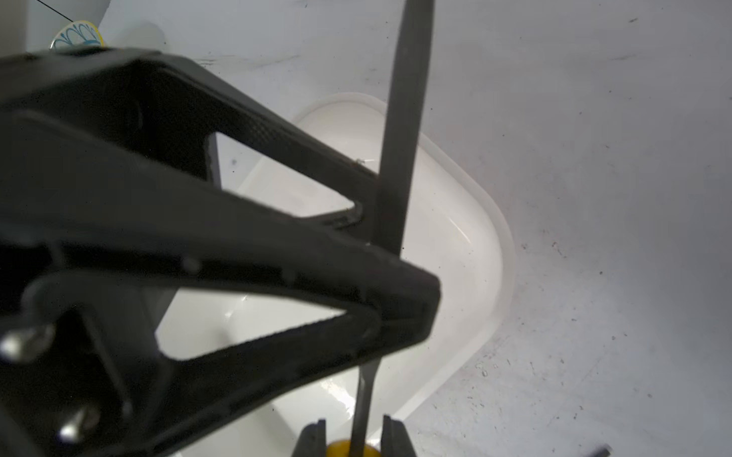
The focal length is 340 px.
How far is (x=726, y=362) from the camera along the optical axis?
17.9 centimetres

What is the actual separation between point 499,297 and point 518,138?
0.100 meters

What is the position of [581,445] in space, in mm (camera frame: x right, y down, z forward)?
(125, 118, 193)

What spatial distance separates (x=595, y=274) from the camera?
20.5 centimetres

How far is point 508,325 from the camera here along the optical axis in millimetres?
217

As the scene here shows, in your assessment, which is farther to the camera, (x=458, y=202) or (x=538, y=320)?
(x=458, y=202)

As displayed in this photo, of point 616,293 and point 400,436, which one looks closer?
point 400,436

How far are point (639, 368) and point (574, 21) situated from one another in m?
0.206

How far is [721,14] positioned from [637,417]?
0.220 metres

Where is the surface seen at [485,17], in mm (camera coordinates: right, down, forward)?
(86, -142, 256)

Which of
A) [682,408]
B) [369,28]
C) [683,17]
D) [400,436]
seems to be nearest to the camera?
[400,436]

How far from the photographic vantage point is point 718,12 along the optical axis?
0.208 meters

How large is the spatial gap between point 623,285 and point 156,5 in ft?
1.720

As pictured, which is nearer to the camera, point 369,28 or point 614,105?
point 614,105

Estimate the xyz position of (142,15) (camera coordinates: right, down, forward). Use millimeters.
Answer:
(-270, -238, 413)

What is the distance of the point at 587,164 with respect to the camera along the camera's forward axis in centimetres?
21.7

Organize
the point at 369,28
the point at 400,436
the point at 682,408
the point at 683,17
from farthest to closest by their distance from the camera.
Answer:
the point at 369,28 → the point at 683,17 → the point at 682,408 → the point at 400,436

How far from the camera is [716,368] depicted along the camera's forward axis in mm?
179

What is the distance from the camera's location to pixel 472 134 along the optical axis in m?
0.245

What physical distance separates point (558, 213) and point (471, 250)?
0.185 feet

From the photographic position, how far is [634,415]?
0.615ft

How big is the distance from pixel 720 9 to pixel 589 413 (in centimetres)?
23.0

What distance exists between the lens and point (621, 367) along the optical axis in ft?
0.634
